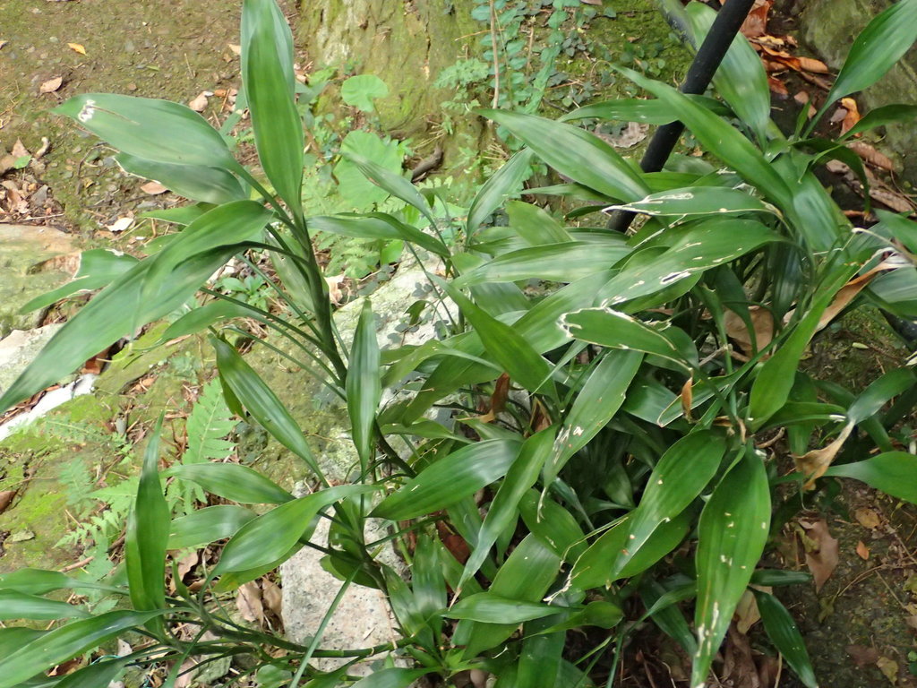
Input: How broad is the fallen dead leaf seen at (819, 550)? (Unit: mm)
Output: Approximately 37 millimeters.
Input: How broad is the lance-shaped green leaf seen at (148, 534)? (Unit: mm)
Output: Approximately 35 millimeters.
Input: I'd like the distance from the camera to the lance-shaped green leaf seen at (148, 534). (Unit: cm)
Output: Approximately 79.5 centimeters.
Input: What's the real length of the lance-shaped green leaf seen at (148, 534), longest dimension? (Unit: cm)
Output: Approximately 17.1 centimeters.
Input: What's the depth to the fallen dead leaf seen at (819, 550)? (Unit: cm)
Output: Approximately 112.7 centimeters.
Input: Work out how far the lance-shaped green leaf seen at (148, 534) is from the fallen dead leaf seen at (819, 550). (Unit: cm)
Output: Approximately 76.3 centimeters.
